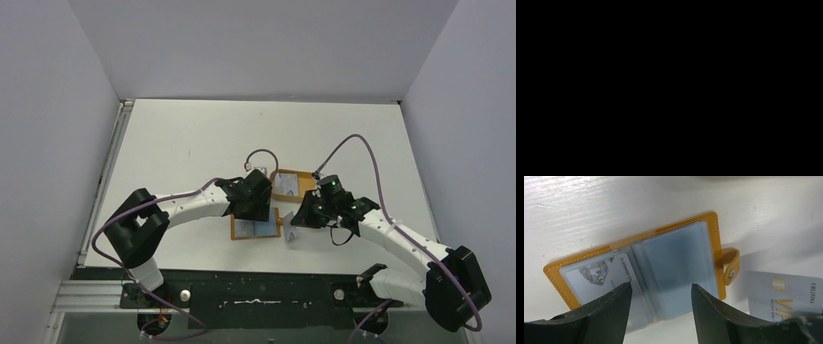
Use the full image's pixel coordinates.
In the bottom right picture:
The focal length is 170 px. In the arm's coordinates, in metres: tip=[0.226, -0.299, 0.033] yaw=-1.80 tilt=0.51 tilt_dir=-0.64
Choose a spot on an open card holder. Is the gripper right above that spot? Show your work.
Open card holder: pixel (671, 262)
Where the gripper would land: (659, 279)
Gap right in the image ≈ 0.012 m
Gap up in the image ≈ 0.016 m
Image right, in the arm's axes = (cos(yaw), sin(yaw)) = (cos(-1.80), sin(-1.80)) = (-0.227, -0.974)
Image up, in the arm's axes = (-sin(yaw), cos(yaw)) = (0.974, -0.227)
Move = gap right * image right + gap up * image up = 0.012 * (-0.227, -0.974) + 0.016 * (0.974, -0.227) = (0.013, -0.015) m
Target = tip + move = (0.226, -0.299) + (0.013, -0.015) = (0.239, -0.314) m
Distance to move = sqrt(0.013^2 + (-0.015)^2) = 0.01985 m
Lined up (within 0.02 m)? 0.01985 < 0.02, so yes
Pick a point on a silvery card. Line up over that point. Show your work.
Silvery card: pixel (785, 293)
Where the gripper would land: (659, 279)
Gap right in the image ≈ 0.095 m
Gap up in the image ≈ 0.001 m
Image right, in the arm's axes = (cos(yaw), sin(yaw)) = (cos(-1.80), sin(-1.80)) = (-0.227, -0.974)
Image up, in the arm's axes = (-sin(yaw), cos(yaw)) = (0.974, -0.227)
Move = gap right * image right + gap up * image up = 0.095 * (-0.227, -0.974) + 0.001 * (0.974, -0.227) = (-0.021, -0.093) m
Target = tip + move = (0.226, -0.299) + (-0.021, -0.093) = (0.205, -0.392) m
Distance to move = sqrt((-0.021)^2 + (-0.093)^2) = 0.095 m
Lined up before the move (within 0.02 m)? 0.095 >= 0.02, so no
